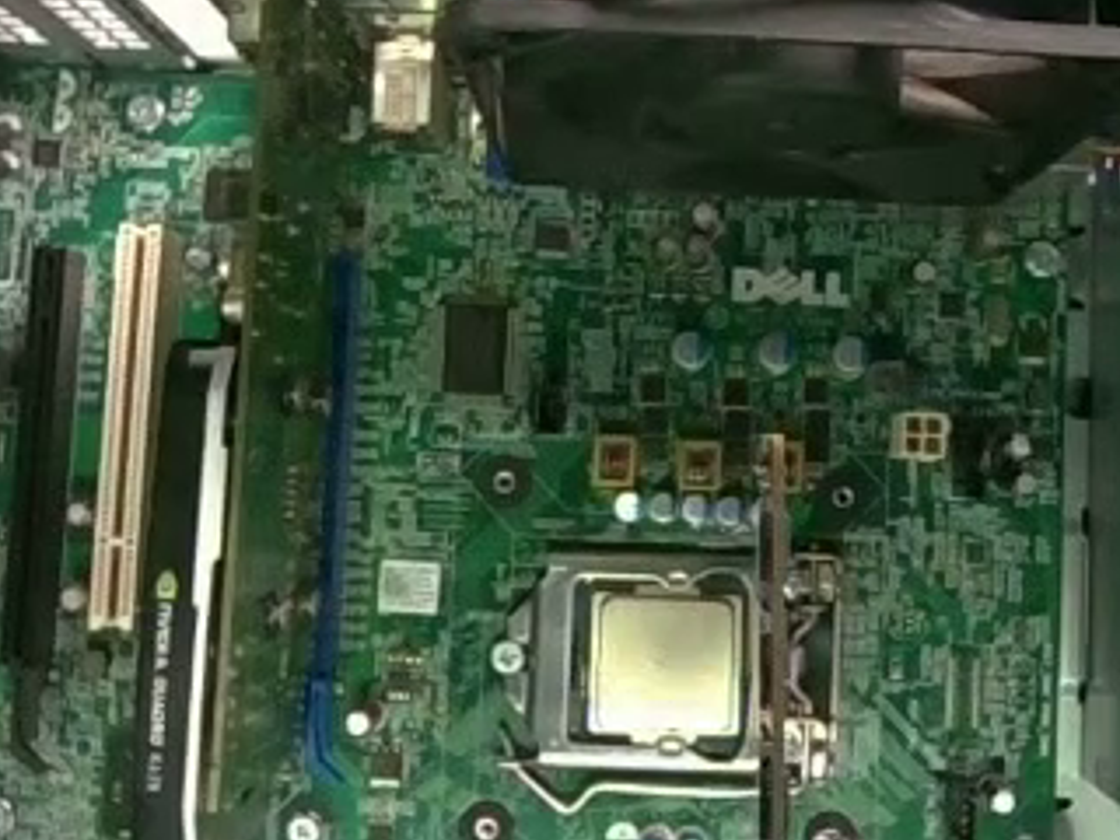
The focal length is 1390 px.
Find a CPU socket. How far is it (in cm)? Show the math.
Position in the image: (638, 642)
Endpoints: (635, 554), (635, 768)
Size in the image = 768 - 554 = 214 px
True size: about 4.6 cm
Depth = focal length * true size / size in the image = 1390 * 4.6 / 214 = 29.9 cm
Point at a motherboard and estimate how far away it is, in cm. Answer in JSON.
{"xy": [372, 453], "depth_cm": 30.7}
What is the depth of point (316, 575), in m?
0.287
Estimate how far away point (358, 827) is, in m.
0.300
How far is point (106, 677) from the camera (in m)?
0.299
